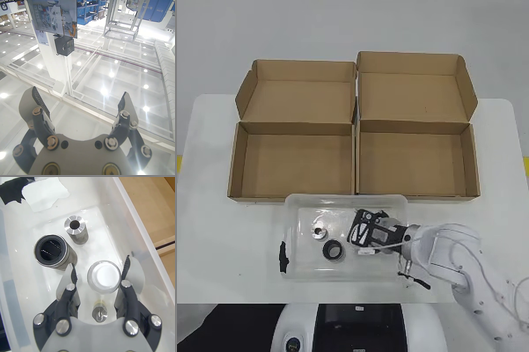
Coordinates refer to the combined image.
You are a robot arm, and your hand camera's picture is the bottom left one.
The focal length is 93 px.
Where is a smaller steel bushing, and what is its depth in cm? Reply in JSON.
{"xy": [76, 228], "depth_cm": 16.8}
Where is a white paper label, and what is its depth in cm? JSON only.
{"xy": [44, 198], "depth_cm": 16.4}
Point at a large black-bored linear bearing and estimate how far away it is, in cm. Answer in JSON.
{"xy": [53, 251], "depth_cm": 17.2}
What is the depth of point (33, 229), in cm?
21.4
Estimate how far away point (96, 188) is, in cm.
18.1
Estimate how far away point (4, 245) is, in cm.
13.8
